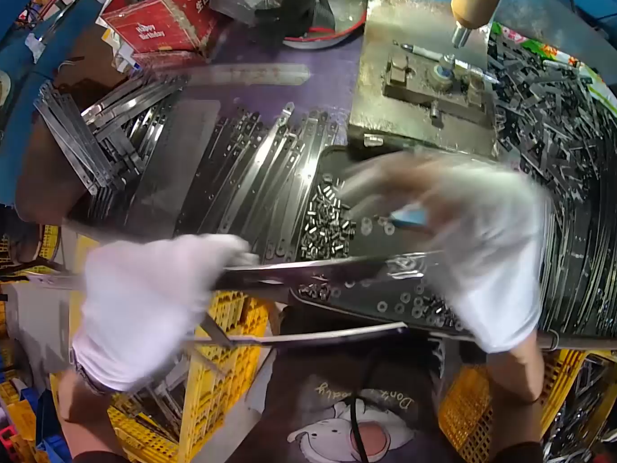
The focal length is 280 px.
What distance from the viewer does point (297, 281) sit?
32.2 centimetres

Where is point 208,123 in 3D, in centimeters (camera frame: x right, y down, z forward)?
(-17.4, -19.2, 43.9)

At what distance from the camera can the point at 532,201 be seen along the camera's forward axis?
0.286 ft

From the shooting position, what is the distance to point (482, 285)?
10.1cm

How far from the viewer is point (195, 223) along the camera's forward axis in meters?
0.416

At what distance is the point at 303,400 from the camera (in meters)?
0.303

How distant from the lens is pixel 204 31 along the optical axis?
1.366 ft

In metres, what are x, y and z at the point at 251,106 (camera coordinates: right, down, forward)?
(-0.097, -0.214, 0.433)

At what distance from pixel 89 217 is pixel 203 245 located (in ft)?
1.642

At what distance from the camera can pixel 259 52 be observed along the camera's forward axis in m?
0.448

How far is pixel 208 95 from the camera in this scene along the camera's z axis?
0.448m

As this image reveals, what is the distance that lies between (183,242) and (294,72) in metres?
0.413

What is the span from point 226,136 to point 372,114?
257 millimetres

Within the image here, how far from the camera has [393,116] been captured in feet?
0.896

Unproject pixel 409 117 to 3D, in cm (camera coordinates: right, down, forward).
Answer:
(11.2, -12.5, 27.2)
